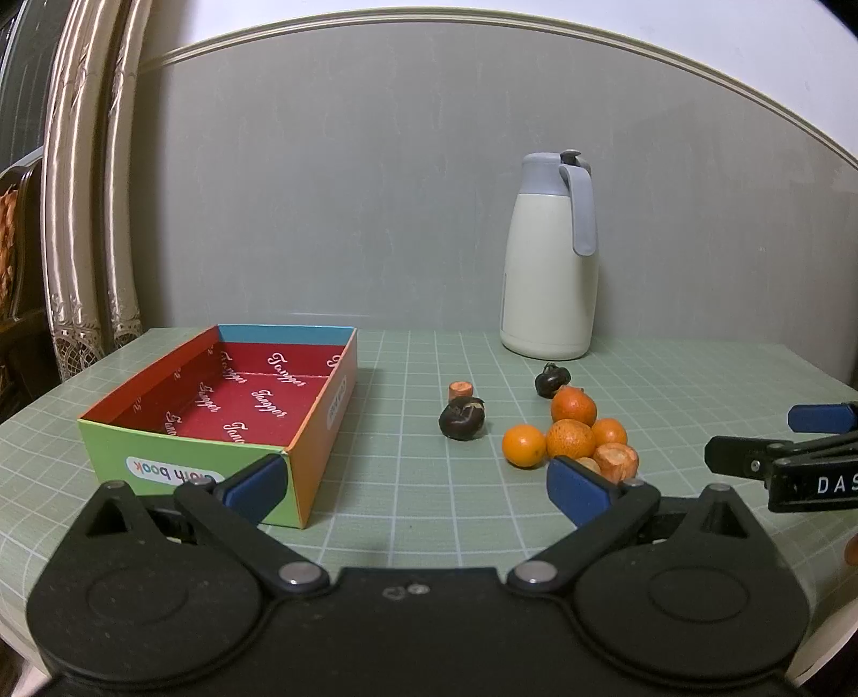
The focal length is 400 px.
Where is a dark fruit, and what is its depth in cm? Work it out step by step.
Position in the image: (555, 376)
Edges: (537, 393), (563, 367)
Span in the image = √((563 − 537)² + (393 − 367)²) = 37 px
Real span ≈ 3.7 cm
Depth = focal length × real span ÷ span in the image = 400 × 3.7 ÷ 37 = 40.0 cm
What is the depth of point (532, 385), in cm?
42.5
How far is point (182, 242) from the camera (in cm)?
60.3
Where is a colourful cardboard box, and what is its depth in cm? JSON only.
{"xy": [242, 393], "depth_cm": 37.4}
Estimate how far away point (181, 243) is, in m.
0.604
